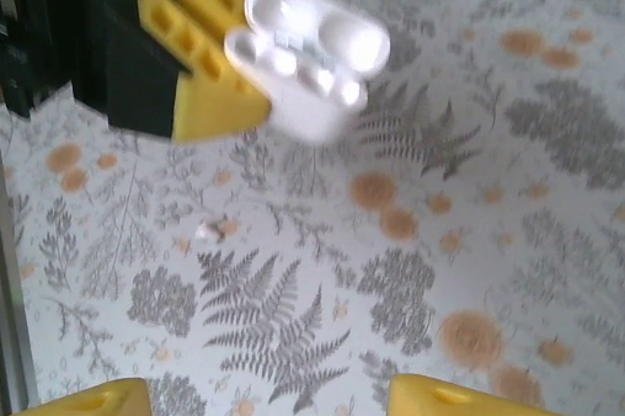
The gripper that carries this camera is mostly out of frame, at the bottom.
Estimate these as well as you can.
fingertips—the white pill-shaped charging case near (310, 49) distance? In cm, please. Answer: About 14.0 centimeters straight-line.
